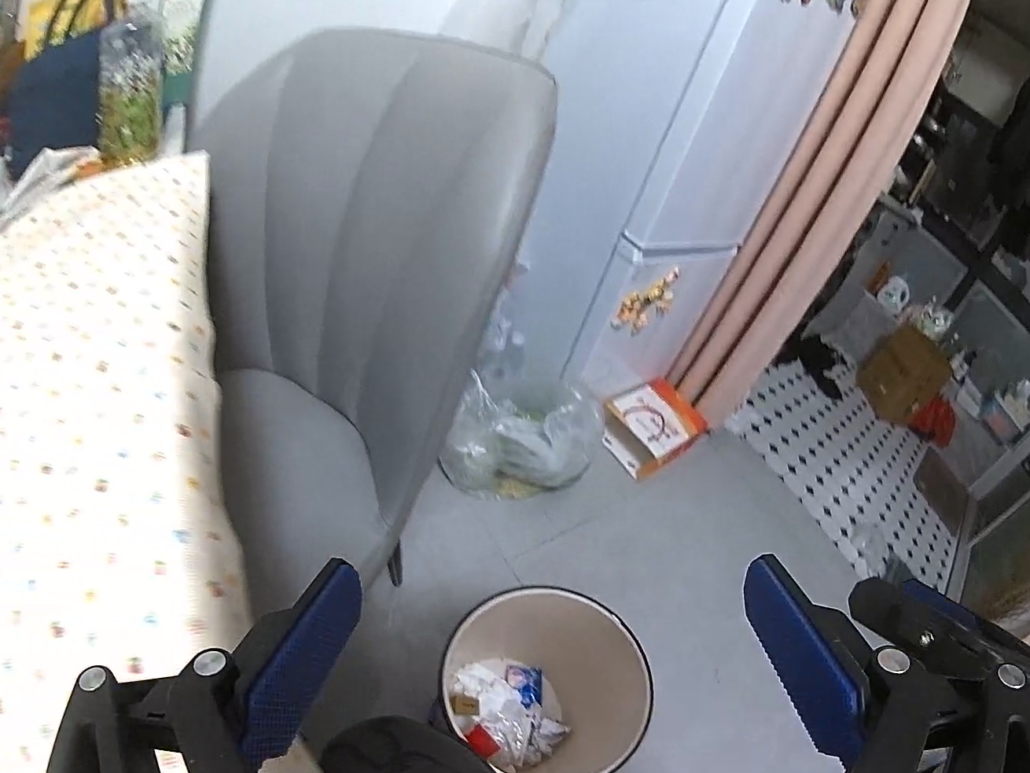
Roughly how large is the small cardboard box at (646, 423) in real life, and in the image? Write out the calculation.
Physical span ≈ 22.7 cm
Edge pixels: (620, 394), (676, 457)
Span in pixels = √((676 − 620)² + (457 − 394)²) = 84 px
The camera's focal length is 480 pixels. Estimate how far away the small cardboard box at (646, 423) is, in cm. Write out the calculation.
Depth = focal length × physical span ÷ span in pixels = 480 × 22.7 ÷ 84 = 129.7 cm
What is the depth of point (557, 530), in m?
1.094
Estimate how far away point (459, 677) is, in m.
0.637
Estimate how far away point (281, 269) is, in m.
0.509
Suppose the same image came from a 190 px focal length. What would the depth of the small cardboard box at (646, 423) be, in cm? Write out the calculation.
Depth = focal length × physical span ÷ span in pixels = 190 × 22.7 ÷ 84 = 51.3 cm
